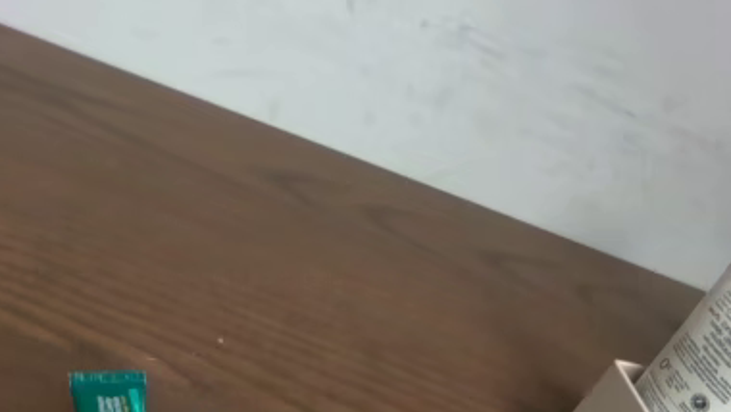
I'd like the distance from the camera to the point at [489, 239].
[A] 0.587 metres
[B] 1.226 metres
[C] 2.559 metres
[A]
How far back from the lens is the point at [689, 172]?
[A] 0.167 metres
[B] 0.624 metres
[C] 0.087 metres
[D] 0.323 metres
[B]
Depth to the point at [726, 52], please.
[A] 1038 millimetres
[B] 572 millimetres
[B]
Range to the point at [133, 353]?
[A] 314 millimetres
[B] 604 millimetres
[A]
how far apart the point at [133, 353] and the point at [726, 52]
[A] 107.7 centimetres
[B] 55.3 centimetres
[B]
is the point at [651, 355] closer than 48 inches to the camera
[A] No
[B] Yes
[B]
